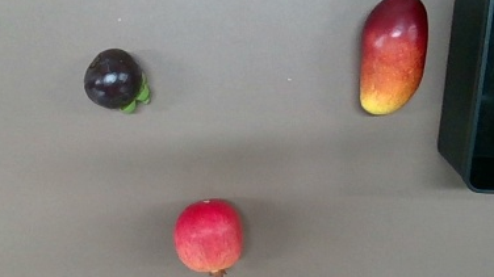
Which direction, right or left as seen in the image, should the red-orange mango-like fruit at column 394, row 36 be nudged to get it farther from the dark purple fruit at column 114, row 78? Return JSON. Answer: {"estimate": "right"}
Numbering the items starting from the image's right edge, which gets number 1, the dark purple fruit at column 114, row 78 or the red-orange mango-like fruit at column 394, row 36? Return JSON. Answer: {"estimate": "the red-orange mango-like fruit"}
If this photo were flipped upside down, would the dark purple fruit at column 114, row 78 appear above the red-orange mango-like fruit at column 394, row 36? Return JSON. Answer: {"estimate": "yes"}
